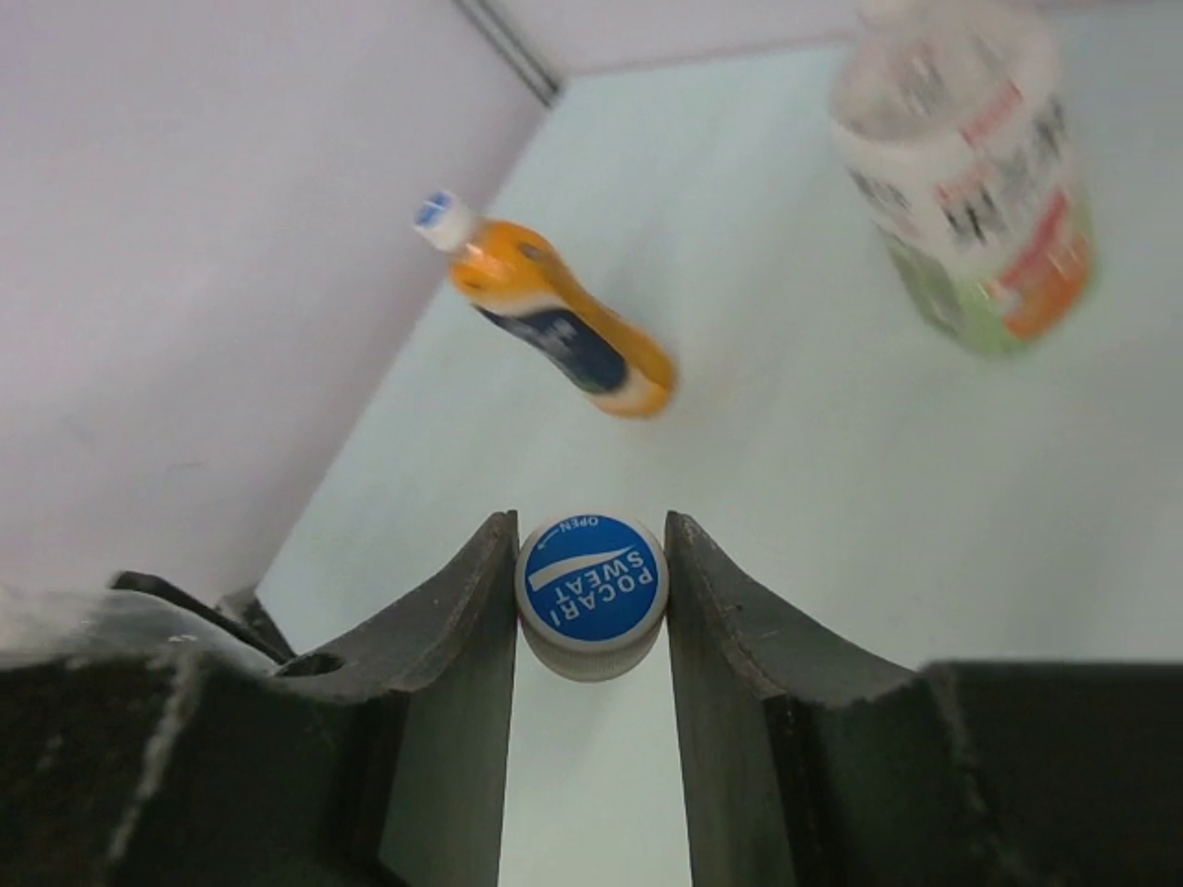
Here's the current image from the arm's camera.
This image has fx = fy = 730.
Input: The orange bottle located at <507, 268> or the whitish translucent cap located at <446, 220>: which is more compact in the real world?
Output: the whitish translucent cap
Input: From the orange bottle located at <507, 268>, in which camera directions and by how much does the whitish translucent cap located at <446, 220> lie? Left/right, up/down, forward/back please. [millimetres]
Output: 32 millimetres left, 22 millimetres up and 19 millimetres back
